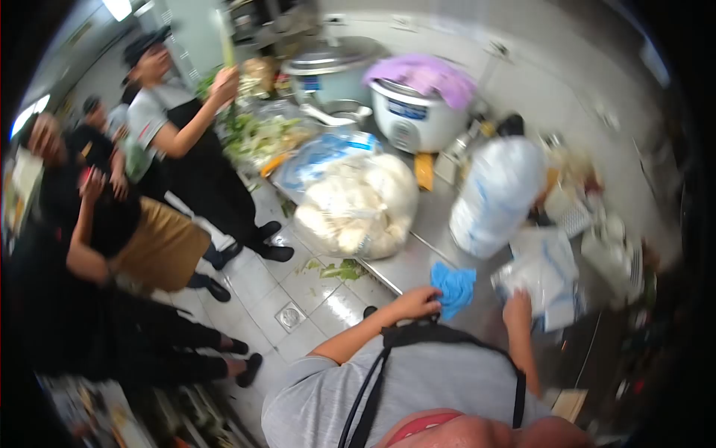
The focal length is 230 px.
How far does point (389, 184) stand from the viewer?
1.684 ft

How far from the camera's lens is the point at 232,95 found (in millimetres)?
579

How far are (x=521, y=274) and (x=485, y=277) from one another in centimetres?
10.3

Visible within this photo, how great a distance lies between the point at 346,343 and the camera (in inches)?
15.19

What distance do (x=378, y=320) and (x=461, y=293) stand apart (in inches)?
8.38

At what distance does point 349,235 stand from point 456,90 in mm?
511

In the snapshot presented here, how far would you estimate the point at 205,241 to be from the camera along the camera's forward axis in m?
1.084

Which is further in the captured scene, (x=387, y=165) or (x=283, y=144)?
(x=283, y=144)

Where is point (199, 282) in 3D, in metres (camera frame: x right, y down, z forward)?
(-1.041, 0.419, 1.295)

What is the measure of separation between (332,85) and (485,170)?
0.669 m

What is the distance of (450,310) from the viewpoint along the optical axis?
0.461m

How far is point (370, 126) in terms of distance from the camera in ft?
2.426

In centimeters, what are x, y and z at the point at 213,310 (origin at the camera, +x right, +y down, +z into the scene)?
(-93.9, 60.8, 128.0)

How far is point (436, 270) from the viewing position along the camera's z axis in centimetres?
51.6

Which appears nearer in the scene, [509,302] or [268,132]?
[509,302]

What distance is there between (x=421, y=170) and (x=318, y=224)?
381mm

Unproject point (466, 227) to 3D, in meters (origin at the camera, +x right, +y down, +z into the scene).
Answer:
(0.261, 0.012, 0.468)

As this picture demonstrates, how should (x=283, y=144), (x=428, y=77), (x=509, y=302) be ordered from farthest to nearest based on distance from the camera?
(x=283, y=144), (x=428, y=77), (x=509, y=302)

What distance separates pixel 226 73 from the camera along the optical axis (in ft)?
1.642

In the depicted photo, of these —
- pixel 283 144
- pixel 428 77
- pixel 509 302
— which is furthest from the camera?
pixel 283 144

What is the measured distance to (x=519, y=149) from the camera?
0.294 meters

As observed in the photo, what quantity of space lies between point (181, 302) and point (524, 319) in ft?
6.157

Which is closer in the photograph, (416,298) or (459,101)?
(416,298)
